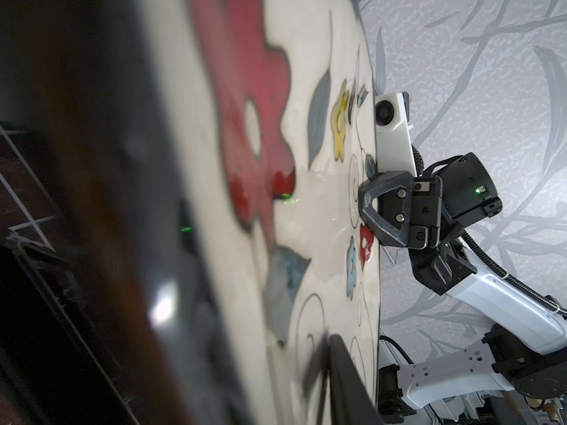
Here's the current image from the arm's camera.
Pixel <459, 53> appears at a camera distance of 55 centimetres.
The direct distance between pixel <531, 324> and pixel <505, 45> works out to 57 centimetres.
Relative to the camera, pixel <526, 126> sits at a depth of 52 centimetres.
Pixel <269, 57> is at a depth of 5 centimetres.
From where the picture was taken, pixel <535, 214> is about 56 centimetres away.
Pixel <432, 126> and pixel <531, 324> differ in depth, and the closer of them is pixel <531, 324>.
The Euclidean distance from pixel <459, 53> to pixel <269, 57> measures 74 centimetres.
